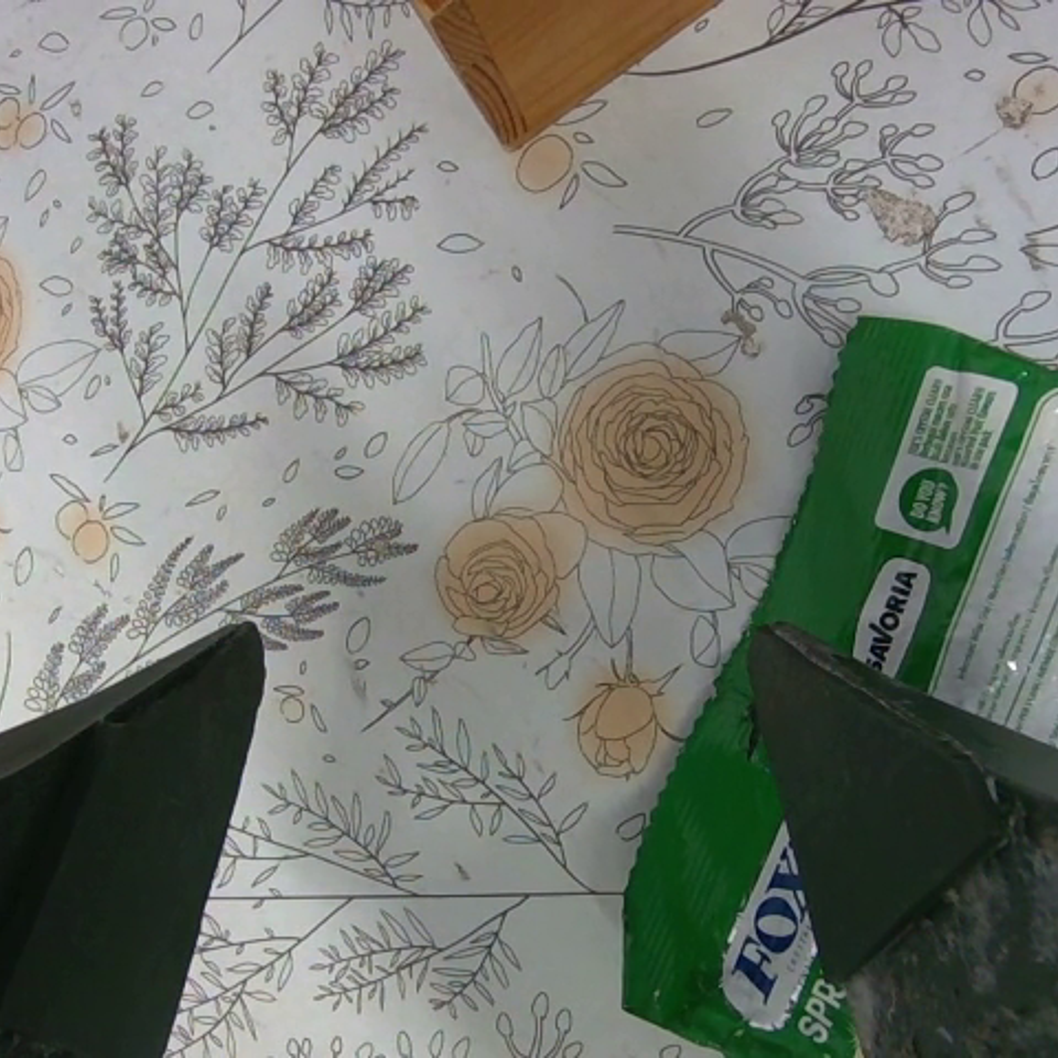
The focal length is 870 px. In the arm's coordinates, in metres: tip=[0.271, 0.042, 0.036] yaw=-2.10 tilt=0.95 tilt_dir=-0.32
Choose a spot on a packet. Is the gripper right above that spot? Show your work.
Packet: pixel (999, 534)
Going straight down, the gripper lands at: (550, 635)
Gap right in the picture ~ 0.079 m
Gap up in the picture ~ 0.019 m
Picture right, in the arm's axes = (cos(yaw), sin(yaw)) = (cos(-2.10), sin(-2.10)) = (-0.505, -0.863)
Picture up, in the arm's axes = (-sin(yaw), cos(yaw)) = (0.863, -0.505)
Move = gap right * picture right + gap up * picture up = 0.079 * (-0.505, -0.863) + 0.019 * (0.863, -0.505) = (-0.023, -0.078) m
New position = tip + move = (0.271, 0.042) + (-0.023, -0.078) = (0.248, -0.036) m
Distance to move = sqrt((-0.023)**2 + (-0.078)**2) = 0.081 m
Lined up (within 0.02 m)? 0.081 >= 0.02, so no
